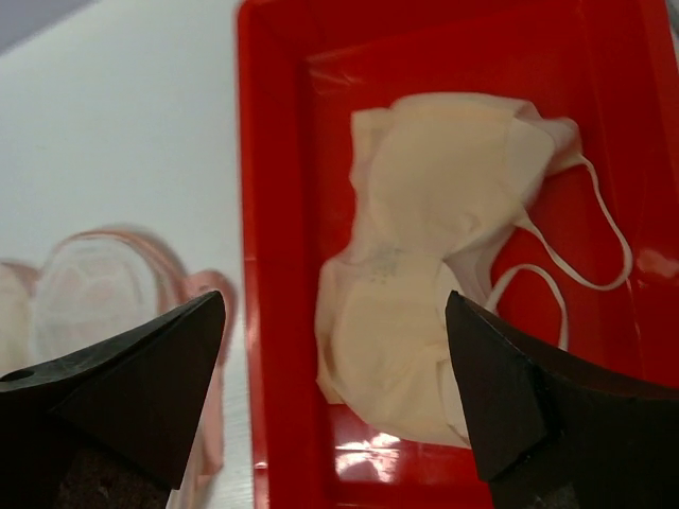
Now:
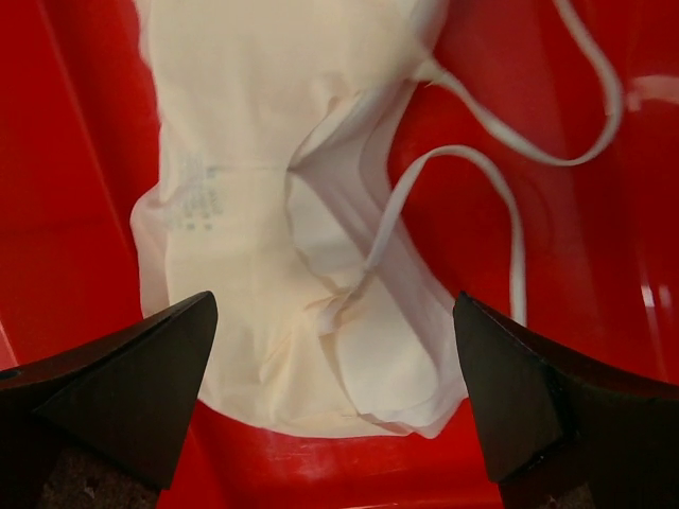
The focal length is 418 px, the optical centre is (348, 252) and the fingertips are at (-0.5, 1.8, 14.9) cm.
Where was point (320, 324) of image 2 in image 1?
[436, 355]
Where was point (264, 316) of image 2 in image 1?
[399, 345]
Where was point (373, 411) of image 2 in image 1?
[458, 423]
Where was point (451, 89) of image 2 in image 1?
[535, 234]
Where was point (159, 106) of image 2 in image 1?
[366, 210]
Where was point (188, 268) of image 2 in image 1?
[360, 304]
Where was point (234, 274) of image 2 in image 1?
[389, 313]
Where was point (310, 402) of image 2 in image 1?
[416, 409]
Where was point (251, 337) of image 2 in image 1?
[385, 357]
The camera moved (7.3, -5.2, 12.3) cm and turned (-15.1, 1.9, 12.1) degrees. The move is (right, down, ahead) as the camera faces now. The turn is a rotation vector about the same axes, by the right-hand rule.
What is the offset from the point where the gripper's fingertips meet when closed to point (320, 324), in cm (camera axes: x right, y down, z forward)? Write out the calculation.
Match in image 1: (436, 355)
Lens distortion: small
With the camera's turn undone = (436, 355) rotated by (15.1, -1.9, -12.1) degrees = (427, 225)
Shift in x = 427 - 320 = 107 px
Pixels from centre = 427 - 348 = 79 px
Depth = (focal length * move right - pixels from centre * move ahead) / shift = (418 * 7.3 - 79 * 12.3) / 107 = (3051.4 - 971.7) / 107 = 2079.7 / 107 = 19.4 cm
Right of the camera = (x - centre x) * depth / focal length = (320 - 348) * 19.4 / 418 = -1.3 cm
Down from the camera = (y - centre y) * depth / focal length = (324 - 252) * 19.4 / 418 = 3.3 cm
Offset = (right, down, depth) - fingertips = (-1.3, 3.3, 19.4) - (-0.5, 1.8, 14.9) = (-0.8, 1.5, 4.5) cm
Between the fingers? no
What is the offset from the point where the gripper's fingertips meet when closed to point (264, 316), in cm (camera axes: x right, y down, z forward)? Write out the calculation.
Match in image 1: (399, 345)
Lens distortion: small
With the camera's turn undone = (399, 345) rotated by (15.1, -1.9, -12.1) degrees = (391, 223)
Shift in x = 391 - 264 = 127 px
Pixels from centre = 391 - 348 = 43 px
Depth = (focal length * move right - pixels from centre * move ahead) / shift = (418 * 7.3 - 43 * 12.3) / 127 = (3051.4 - 528.9) / 127 = 2522.5 / 127 = 19.9 cm
Right of the camera = (x - centre x) * depth / focal length = (264 - 348) * 19.9 / 418 = -4.0 cm
Down from the camera = (y - centre y) * depth / focal length = (316 - 252) * 19.9 / 418 = 3.0 cm
Offset = (right, down, depth) - fingertips = (-4.0, 3.0, 19.9) - (-0.5, 1.8, 14.9) = (-3.5, 1.2, 5.0) cm
Between the fingers? no
